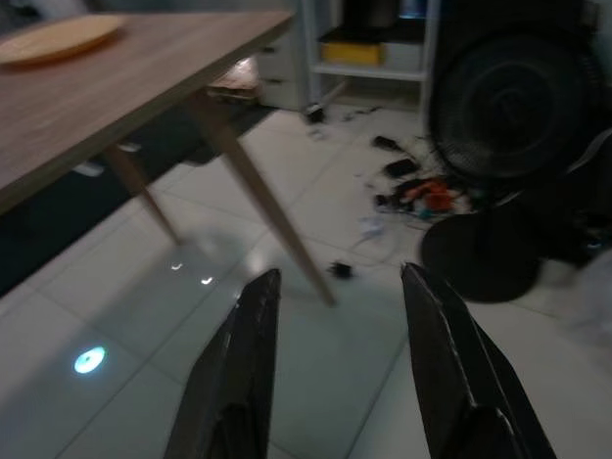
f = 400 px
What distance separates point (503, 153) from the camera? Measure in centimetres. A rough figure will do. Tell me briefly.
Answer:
From the viewpoint of this photo, point (503, 153) is 80 centimetres away.
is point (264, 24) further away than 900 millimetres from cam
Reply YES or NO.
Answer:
NO
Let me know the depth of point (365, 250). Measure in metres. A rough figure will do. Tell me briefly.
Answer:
Along the camera's viewing axis, point (365, 250) is 1.16 metres out.
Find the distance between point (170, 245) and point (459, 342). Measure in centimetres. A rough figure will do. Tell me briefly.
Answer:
The distance separating point (170, 245) and point (459, 342) is roughly 132 centimetres.
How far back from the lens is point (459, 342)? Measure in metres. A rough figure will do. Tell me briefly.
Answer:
The camera sees point (459, 342) at a depth of 0.08 metres.
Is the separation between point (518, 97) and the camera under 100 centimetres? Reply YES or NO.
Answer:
YES
